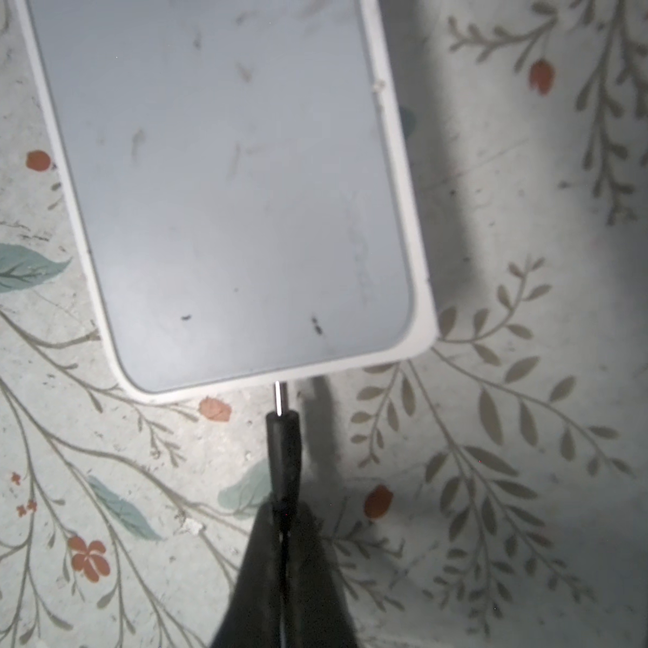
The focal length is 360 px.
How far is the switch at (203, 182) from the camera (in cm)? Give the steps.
Actual span ≈ 7.1 cm
Edges: (69, 207), (404, 147)
Span in the image = √((404 - 69)² + (207 - 147)²) = 340 px
Depth = focal length · actual span / span in the image = 360 · 7.1 / 340 = 7.5 cm
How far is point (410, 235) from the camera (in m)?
0.066
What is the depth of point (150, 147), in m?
0.076
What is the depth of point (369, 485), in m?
0.096
